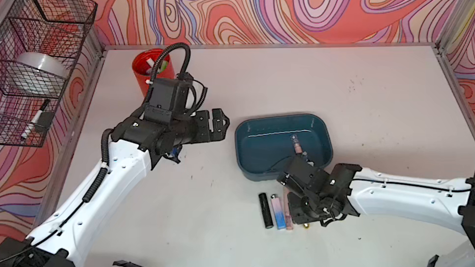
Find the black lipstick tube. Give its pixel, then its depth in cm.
(267, 214), 85.8 cm
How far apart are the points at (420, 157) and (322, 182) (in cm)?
44.1
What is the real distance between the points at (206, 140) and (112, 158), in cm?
23.1
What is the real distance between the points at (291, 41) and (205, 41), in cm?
29.8
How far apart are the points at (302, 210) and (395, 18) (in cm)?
74.1
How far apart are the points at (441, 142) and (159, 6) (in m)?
0.93
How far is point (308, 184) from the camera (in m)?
0.66
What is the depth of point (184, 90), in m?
0.65
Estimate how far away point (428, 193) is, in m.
0.51
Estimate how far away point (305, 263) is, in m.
0.82
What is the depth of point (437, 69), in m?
1.18
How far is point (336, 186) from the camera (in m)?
0.62
